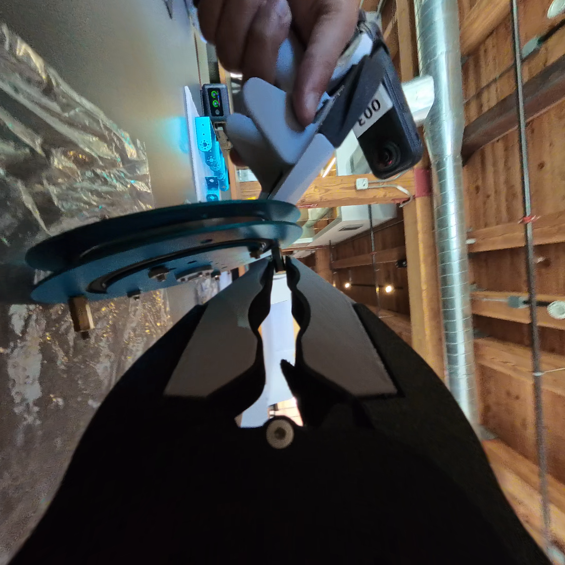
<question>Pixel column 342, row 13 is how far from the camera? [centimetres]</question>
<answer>13 cm</answer>
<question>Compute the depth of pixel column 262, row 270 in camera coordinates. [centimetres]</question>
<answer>12 cm</answer>
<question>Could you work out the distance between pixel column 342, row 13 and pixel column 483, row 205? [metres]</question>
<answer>3.51 m</answer>
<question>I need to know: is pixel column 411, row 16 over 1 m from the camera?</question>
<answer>Yes</answer>
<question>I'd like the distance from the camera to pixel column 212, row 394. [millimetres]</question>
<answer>63 mm</answer>
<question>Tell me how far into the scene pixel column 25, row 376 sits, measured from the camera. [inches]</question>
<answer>4 in</answer>
